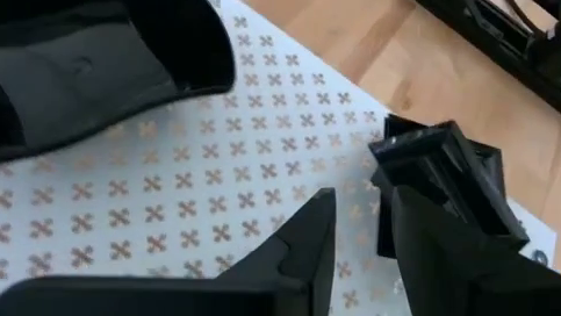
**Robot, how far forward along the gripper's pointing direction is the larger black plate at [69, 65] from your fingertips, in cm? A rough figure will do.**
~5 cm

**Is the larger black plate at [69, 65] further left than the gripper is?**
yes

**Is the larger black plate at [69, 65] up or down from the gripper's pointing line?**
up

